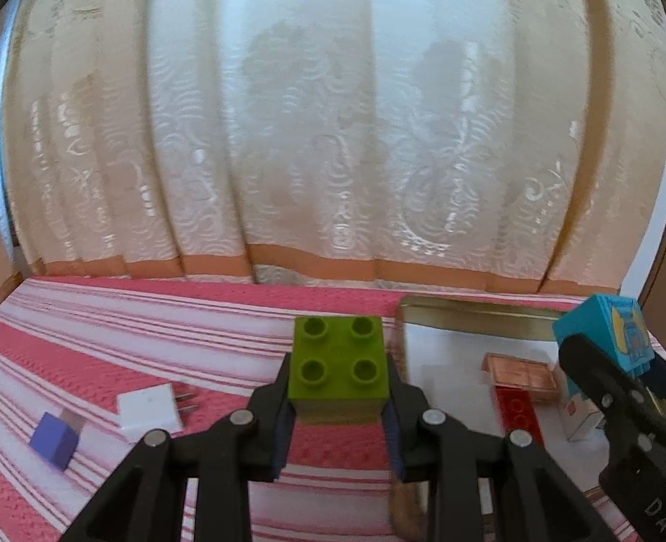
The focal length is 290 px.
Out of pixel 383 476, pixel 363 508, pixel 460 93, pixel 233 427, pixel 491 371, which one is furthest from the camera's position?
pixel 460 93

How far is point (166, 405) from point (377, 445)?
15.5cm

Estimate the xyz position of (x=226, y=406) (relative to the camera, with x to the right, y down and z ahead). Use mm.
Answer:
(-83, 103, 198)

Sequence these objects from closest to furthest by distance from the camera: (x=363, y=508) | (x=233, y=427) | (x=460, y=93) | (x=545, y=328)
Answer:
(x=233, y=427)
(x=363, y=508)
(x=460, y=93)
(x=545, y=328)

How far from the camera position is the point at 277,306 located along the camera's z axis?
31.6cm

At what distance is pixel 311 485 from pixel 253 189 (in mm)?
299

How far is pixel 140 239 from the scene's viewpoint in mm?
311

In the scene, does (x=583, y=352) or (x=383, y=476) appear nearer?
(x=583, y=352)

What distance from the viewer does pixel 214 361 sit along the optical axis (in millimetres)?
237

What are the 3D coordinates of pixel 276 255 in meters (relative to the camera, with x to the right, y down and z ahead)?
(-0.071, -0.020, 0.362)

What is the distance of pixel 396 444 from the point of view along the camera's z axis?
7.0 cm

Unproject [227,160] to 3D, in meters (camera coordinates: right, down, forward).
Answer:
(-0.118, -0.125, 0.297)

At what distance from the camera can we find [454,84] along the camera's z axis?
0.232 meters

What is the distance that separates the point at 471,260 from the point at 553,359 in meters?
0.160

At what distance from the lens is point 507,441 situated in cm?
5.9

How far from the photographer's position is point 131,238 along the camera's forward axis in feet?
1.021

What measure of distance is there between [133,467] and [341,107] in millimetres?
283

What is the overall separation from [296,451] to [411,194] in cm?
27.3

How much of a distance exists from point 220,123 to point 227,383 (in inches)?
10.31

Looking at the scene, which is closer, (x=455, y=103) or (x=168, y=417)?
(x=168, y=417)

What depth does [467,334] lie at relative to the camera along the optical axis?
0.270 meters

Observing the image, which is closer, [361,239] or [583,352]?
[583,352]

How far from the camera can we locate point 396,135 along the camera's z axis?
0.282 meters
